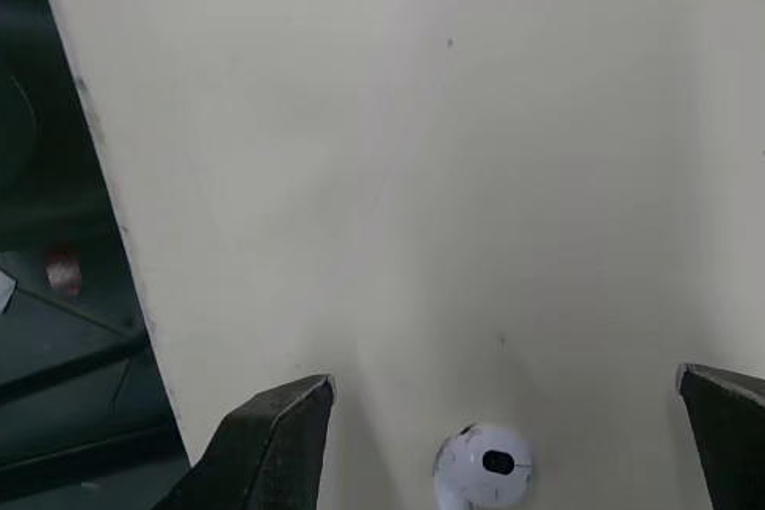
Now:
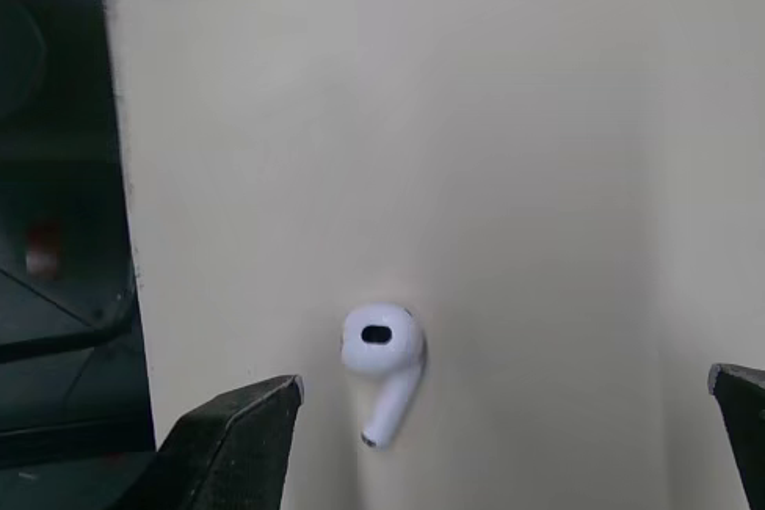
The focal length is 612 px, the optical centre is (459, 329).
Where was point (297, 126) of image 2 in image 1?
[324, 218]
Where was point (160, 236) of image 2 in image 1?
[194, 359]
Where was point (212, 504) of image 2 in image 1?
on the gripper
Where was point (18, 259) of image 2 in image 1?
[40, 279]
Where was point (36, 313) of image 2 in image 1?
[68, 329]
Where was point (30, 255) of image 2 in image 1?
[52, 271]
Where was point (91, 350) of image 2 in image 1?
[128, 360]
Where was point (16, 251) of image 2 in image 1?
[37, 271]
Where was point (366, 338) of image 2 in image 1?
moved
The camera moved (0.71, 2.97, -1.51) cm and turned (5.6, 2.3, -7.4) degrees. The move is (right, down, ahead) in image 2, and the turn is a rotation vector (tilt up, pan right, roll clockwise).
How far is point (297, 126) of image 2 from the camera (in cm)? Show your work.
Same point in image 1: (324, 218)
Lens distortion: small
With the camera's turn undone = (324, 218) rotated by (-5.6, -2.3, 7.4) degrees = (312, 260)
Parallax in y = 260 − 126 = 134 px
Pixels from centre = 260 − 329 = -69 px
Depth = (focal length × move down − pixels from centre × move ahead) / parallax = (612 × 2.97 − (-69) × (-1.51)) / 134 = (1817.64 − 104.19) / 134 = 1713.45 / 134 = 12.8 cm
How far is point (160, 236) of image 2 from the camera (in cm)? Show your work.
Same point in image 1: (194, 359)
Lens distortion: small
With the camera's turn undone = (194, 359) rotated by (-5.6, -2.3, 7.4) degrees = (157, 383)
Parallax in y = 383 − 236 = 147 px
Pixels from centre = 383 − 329 = 54 px
Depth = (focal length × move down − pixels from centre × move ahead) / parallax = (612 × 2.97 − 54 × (-1.51)) / 147 = (1817.64 − (-81.54)) / 147 = 1899.18 / 147 = 12.9 cm
